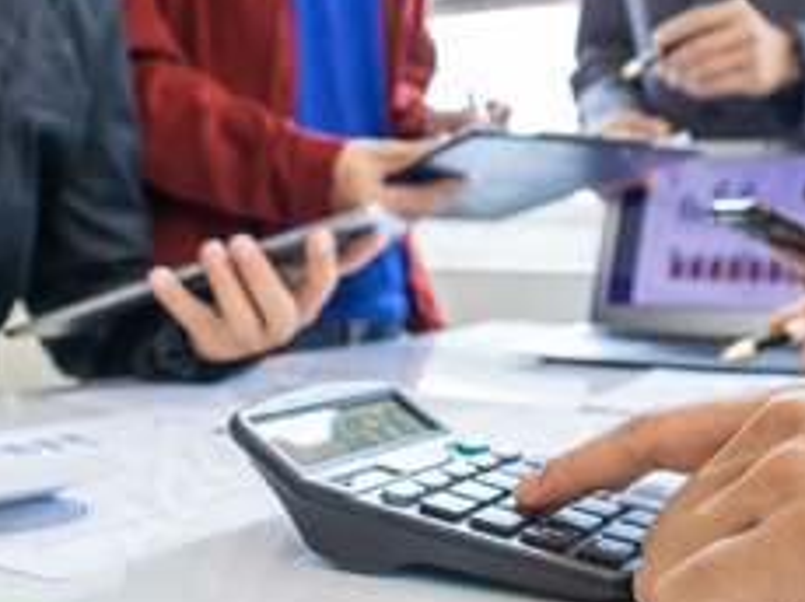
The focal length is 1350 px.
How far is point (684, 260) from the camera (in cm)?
112.1
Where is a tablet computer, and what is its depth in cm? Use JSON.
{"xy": [197, 274], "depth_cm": 83.2}
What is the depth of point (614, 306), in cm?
114.6
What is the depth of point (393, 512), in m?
0.435
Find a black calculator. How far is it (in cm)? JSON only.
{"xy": [435, 495], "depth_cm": 45.1}
